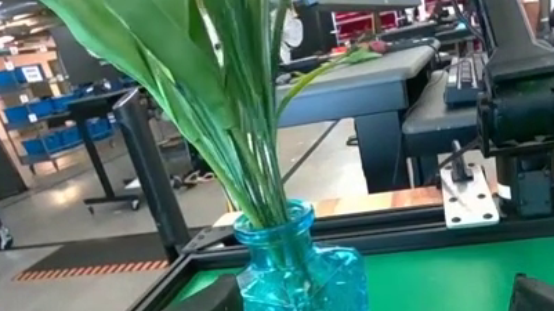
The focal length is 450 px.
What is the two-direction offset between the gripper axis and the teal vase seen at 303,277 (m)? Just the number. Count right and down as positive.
(-0.030, 0.056)
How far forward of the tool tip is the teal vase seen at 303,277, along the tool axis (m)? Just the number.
0.117
